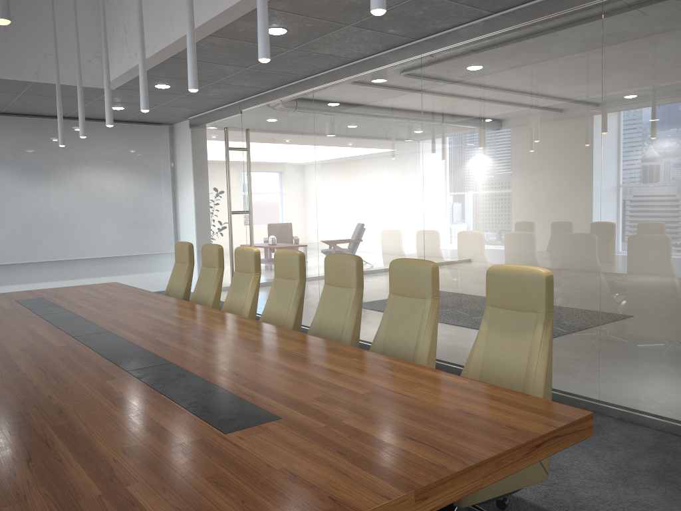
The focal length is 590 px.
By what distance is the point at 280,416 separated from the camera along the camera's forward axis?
251 centimetres

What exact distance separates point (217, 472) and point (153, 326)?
2782 millimetres

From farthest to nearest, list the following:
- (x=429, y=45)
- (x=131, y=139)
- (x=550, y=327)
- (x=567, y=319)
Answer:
(x=131, y=139)
(x=429, y=45)
(x=567, y=319)
(x=550, y=327)

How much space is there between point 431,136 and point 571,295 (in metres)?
2.21

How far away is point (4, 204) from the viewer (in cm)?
990

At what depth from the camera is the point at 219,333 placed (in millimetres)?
4234

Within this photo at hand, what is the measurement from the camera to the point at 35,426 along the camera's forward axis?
97.2 inches

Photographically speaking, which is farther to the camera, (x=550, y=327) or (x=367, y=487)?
(x=550, y=327)

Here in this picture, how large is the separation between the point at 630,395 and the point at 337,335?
2388mm

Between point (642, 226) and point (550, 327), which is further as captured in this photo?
point (642, 226)

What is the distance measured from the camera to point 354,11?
5.24 meters

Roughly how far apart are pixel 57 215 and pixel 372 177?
637cm

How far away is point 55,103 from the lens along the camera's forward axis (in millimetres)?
9168

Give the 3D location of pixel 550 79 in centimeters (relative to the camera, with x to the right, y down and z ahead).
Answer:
(180, -151, 506)

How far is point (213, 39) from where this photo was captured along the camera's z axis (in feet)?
19.6

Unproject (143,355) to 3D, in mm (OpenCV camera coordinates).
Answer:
(-1214, 619, 3645)

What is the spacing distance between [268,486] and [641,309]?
3744mm

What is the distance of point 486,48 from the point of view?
5567mm

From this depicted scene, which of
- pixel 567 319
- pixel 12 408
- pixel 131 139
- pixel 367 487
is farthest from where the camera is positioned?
pixel 131 139

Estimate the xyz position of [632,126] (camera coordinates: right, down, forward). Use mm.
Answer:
(2244, -995, 4539)

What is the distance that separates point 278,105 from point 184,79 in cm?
140

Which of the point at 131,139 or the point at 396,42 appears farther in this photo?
the point at 131,139

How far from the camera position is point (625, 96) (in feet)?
15.0
